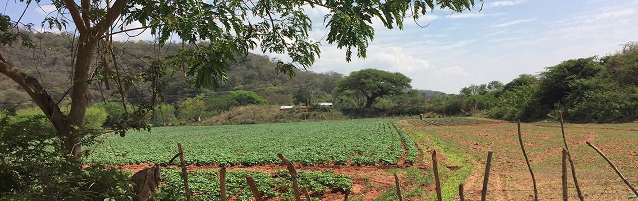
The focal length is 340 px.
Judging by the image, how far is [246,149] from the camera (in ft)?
53.5

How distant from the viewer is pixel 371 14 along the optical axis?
2.93m

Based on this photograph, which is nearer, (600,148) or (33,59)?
(33,59)

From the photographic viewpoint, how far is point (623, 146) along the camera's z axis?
39.0 ft

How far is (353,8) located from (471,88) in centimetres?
6935

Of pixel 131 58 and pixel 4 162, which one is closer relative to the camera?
pixel 4 162

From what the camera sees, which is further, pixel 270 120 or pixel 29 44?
pixel 270 120

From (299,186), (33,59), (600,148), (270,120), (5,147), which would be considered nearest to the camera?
(5,147)

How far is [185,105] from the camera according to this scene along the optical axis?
57031 millimetres

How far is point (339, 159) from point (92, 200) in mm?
8851

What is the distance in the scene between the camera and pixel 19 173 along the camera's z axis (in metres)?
3.19

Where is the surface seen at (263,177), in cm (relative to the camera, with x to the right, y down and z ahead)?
(-134, 185, 822)

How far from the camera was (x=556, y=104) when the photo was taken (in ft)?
88.0

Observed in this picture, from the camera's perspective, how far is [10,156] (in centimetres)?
322

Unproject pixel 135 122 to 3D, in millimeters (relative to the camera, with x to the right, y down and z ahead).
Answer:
(-2051, 241, 3807)

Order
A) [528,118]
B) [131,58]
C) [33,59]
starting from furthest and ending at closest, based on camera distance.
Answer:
[528,118], [131,58], [33,59]

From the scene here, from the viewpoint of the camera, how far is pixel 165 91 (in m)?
67.2

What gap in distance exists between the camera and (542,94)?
94.9ft

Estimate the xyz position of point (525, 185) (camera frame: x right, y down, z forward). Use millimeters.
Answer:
(4607, 1903, 7598)

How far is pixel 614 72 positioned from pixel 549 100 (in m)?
4.72

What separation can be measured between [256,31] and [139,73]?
157 cm

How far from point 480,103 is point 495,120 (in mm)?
15587

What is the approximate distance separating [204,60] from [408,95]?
54453 mm
